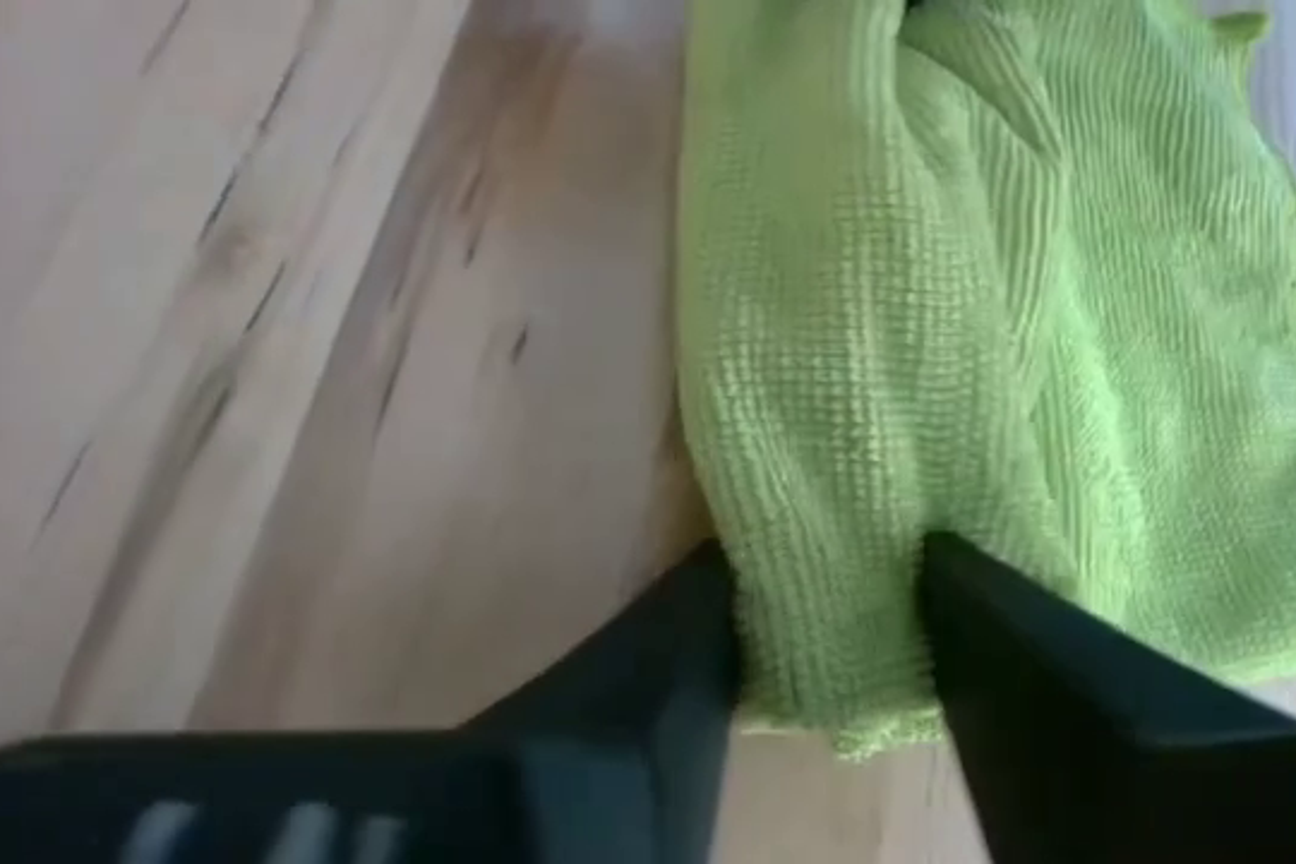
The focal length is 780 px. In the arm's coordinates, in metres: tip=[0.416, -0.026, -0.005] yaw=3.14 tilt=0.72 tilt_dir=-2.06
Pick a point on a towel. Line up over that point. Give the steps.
Towel: pixel (1064, 361)
Where the gripper would land: (837, 567)
Error right in the picture: about 0.036 m
Error up in the picture: about 0.033 m
Picture right, in the arm's axes = (cos(yaw), sin(yaw)) = (cos(3.14), sin(3.14)) = (-1.000, 0.002)
Picture up, in the arm's axes = (-sin(yaw), cos(yaw)) = (-0.002, -1.000)
Move = error right * picture right + error up * picture up = 0.036 * (-1.000, 0.002) + 0.033 * (-0.002, -1.000) = (-0.036, -0.033) m
Goal = tip + move = (0.416, -0.026) + (-0.036, -0.033) = (0.380, -0.059) m
Length of the move = sqrt((-0.036)^2 + (-0.033)^2) = 0.049 m
Already lined up (within 0.02 m)? 0.049 >= 0.02, so no
